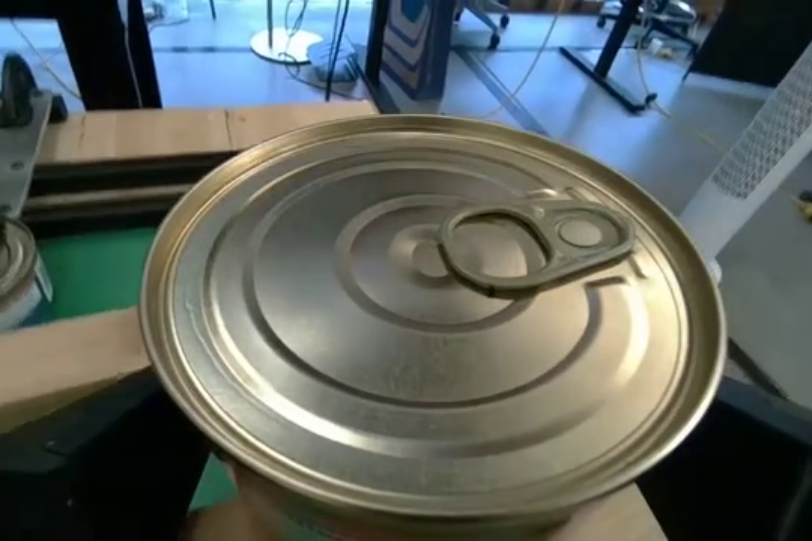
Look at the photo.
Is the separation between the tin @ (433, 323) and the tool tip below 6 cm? yes
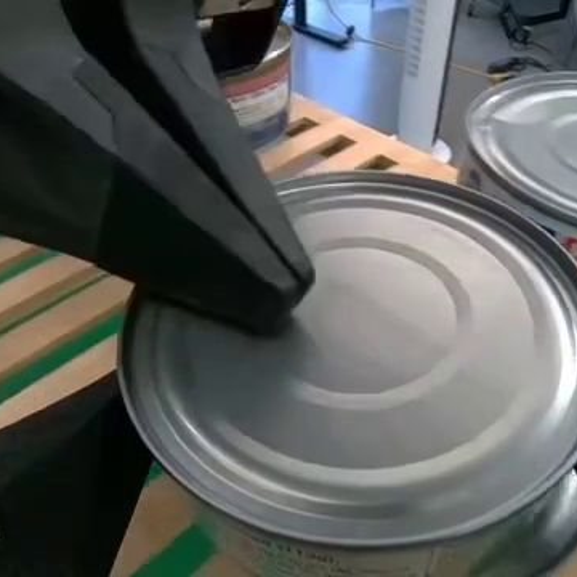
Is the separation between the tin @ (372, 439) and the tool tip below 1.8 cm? no
